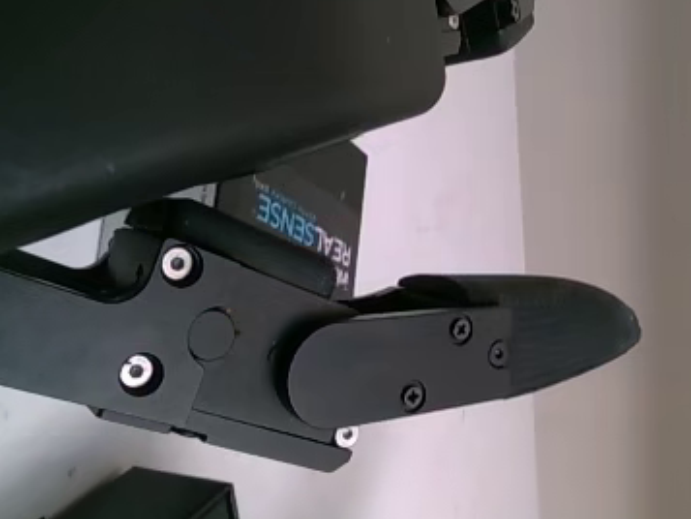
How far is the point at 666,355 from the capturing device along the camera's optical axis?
0.462 m

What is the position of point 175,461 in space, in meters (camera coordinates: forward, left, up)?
(0.220, 0.049, -0.058)

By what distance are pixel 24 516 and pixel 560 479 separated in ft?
1.390

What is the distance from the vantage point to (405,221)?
34.3 centimetres

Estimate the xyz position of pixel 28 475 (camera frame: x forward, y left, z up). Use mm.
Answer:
(175, 72, -49)

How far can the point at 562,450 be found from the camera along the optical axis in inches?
20.26

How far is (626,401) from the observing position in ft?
1.584

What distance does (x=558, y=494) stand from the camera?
1.725 ft

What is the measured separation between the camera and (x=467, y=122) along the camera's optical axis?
1.326ft

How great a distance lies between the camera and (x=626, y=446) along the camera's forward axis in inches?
19.33

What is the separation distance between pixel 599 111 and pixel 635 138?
0.088 feet

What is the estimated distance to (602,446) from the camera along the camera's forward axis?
500 millimetres

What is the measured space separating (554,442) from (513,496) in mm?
53

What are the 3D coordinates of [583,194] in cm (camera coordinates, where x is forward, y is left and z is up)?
(46.2, -14.7, 4.0)

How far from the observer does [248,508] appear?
25.0 centimetres
